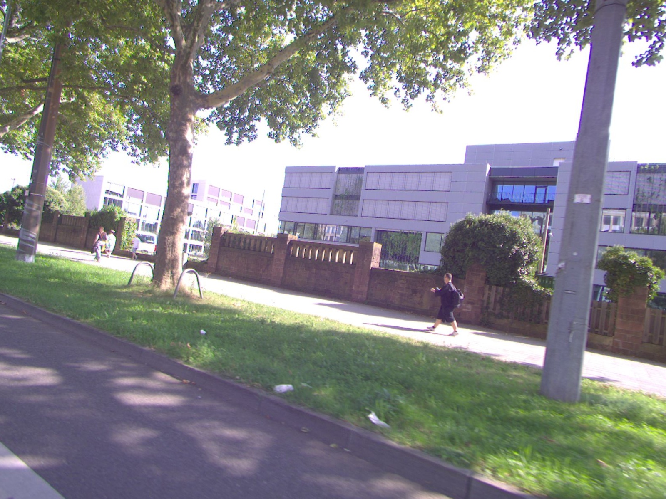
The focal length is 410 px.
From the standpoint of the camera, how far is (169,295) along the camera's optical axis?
386 inches

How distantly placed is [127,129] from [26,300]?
71.0ft

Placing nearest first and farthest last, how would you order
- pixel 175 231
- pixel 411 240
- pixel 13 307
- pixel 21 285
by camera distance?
pixel 13 307 → pixel 21 285 → pixel 175 231 → pixel 411 240

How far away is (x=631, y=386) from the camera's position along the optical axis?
7410 millimetres

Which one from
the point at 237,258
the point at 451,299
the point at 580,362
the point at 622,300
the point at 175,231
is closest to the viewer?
the point at 580,362

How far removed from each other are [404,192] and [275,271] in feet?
123

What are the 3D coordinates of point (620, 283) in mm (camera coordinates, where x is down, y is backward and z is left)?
(1005, -12091, -8761)

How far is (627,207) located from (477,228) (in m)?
35.8

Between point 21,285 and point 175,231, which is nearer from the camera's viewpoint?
point 21,285

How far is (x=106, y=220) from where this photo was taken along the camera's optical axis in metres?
29.1

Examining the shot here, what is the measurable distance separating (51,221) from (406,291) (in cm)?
3120

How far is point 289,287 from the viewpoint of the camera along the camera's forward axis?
19358 millimetres

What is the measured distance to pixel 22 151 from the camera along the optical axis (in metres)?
28.8

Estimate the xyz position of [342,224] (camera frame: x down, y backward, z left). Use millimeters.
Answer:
(-3472, -59352, -1457)

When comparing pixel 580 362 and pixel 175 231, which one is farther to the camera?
pixel 175 231

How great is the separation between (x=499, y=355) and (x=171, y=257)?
813 centimetres

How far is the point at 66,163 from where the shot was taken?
112 ft

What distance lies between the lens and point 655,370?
9.76 m

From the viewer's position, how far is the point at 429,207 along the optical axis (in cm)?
5241

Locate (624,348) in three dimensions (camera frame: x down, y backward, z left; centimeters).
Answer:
(285, -1187, -873)

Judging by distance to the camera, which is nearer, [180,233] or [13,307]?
[13,307]

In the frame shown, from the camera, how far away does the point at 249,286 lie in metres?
18.2

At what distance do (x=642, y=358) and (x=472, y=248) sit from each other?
596 cm
